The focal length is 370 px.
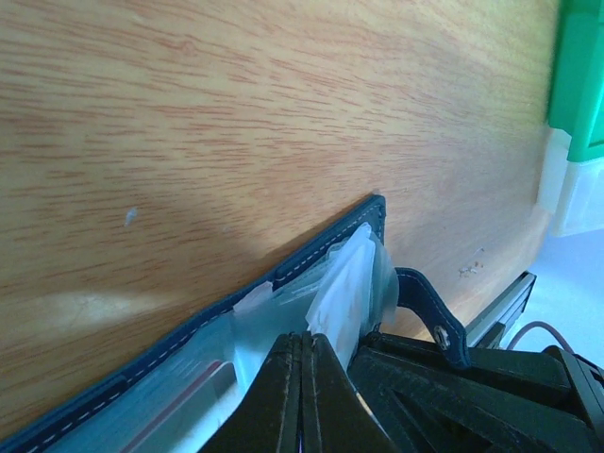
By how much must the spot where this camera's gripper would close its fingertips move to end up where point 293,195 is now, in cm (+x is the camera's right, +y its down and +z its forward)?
(-0.2, -4.2, 0.9)

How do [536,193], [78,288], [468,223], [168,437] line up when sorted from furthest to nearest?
[536,193] → [468,223] → [168,437] → [78,288]

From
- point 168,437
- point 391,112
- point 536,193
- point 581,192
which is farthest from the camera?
point 536,193

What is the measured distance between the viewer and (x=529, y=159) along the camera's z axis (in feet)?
1.032

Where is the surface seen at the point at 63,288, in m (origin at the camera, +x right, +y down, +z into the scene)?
(-0.042, 0.012, 0.066)

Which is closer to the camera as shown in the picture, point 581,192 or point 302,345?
point 302,345

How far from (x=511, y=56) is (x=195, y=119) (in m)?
0.195

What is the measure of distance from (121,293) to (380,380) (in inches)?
4.15

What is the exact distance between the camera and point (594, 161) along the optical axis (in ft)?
0.972

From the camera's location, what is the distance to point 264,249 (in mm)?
102

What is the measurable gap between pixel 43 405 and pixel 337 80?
10.1cm

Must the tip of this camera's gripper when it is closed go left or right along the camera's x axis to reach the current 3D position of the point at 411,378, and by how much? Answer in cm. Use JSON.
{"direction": "right", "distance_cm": 4.0}

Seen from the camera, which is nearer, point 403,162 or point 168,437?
point 168,437

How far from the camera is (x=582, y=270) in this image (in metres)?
0.579

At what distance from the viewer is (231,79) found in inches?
3.06

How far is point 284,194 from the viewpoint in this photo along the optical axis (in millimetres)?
101

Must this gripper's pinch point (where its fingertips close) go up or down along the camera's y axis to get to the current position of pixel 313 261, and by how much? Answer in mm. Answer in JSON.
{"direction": "up", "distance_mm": 22}

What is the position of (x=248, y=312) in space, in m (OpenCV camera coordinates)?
(-0.014, 0.024, 0.100)

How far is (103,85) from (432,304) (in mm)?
133

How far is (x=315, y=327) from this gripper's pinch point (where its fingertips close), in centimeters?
1.6

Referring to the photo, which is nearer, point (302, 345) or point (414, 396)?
point (302, 345)

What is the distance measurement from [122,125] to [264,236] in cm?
4.7

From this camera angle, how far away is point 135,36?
6.2 cm

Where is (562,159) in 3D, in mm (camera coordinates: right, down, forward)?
(232, -57, 322)

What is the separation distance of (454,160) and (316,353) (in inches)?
5.61

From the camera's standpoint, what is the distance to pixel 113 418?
0.079m

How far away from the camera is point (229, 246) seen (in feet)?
0.304
